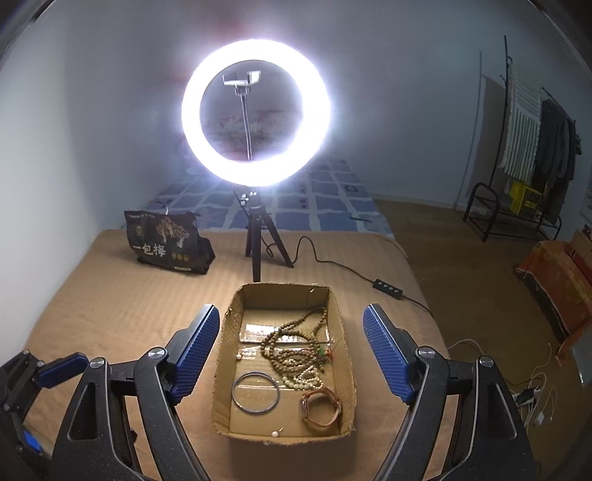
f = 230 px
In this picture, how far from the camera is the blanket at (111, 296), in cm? I'd estimate 41.0 centimetres.
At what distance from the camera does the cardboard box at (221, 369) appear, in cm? It's roughly 27.0 centimetres from the lens.
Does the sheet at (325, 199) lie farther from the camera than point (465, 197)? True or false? False.
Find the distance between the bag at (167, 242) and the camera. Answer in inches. 19.0 inches or so.
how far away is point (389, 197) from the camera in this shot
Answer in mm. 1734 millimetres from the camera.
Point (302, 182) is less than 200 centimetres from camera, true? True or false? True.
